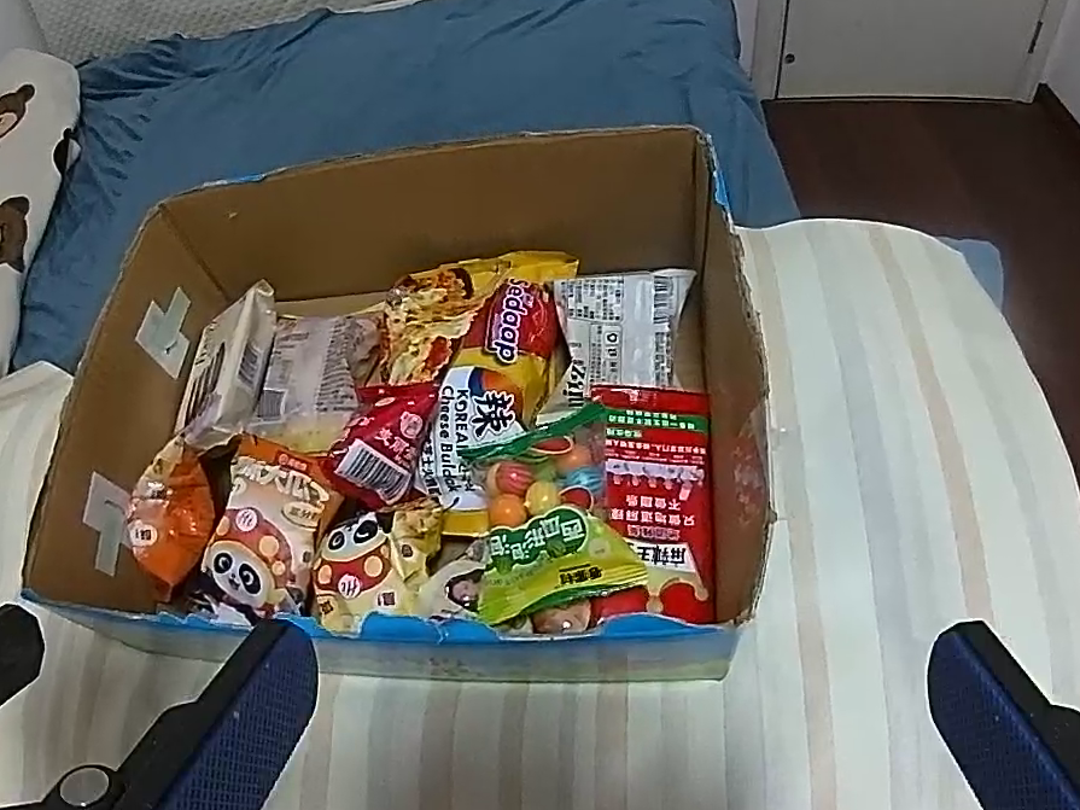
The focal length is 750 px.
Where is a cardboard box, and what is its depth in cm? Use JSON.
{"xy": [628, 194], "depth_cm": 40.3}
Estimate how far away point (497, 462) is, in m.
0.36
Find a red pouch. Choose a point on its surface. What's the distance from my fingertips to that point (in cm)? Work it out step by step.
Where the fingertips would meet: pixel (624, 613), depth ≈ 12.9 cm
Red pouch: pixel (373, 461), depth ≈ 35.0 cm
Forward = object depth − fingertip depth = 35.0 − 12.9 = 22.1 cm
Right of the fingertips ≈ -12.1 cm
Down from the fingertips ≈ -1.1 cm
Total distance = √(forward² + right² + down²) = √(22.1² + (-12.1)² + (-1.1)²) = 25.2 cm
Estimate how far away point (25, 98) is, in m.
0.99
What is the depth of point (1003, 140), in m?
1.82
